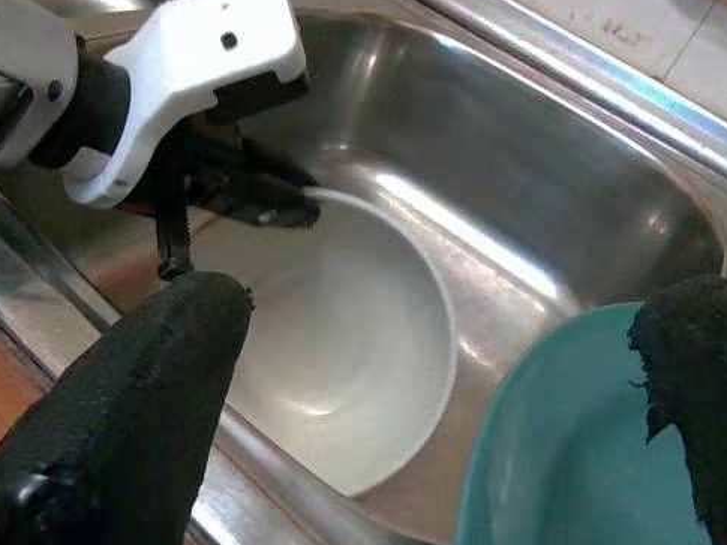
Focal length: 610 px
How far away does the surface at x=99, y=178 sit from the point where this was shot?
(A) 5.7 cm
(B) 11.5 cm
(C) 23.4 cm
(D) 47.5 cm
C

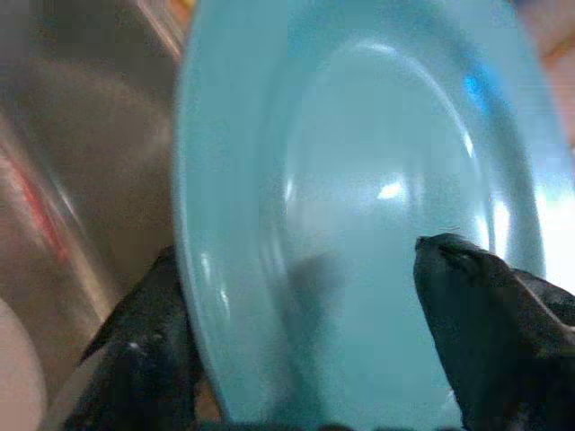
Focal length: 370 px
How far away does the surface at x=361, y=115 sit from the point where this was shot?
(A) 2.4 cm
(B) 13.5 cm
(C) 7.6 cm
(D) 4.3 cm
B

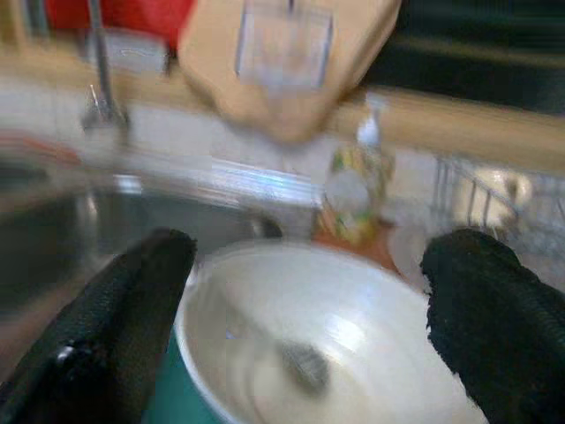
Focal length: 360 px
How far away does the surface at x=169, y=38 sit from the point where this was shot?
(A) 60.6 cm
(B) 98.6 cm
A

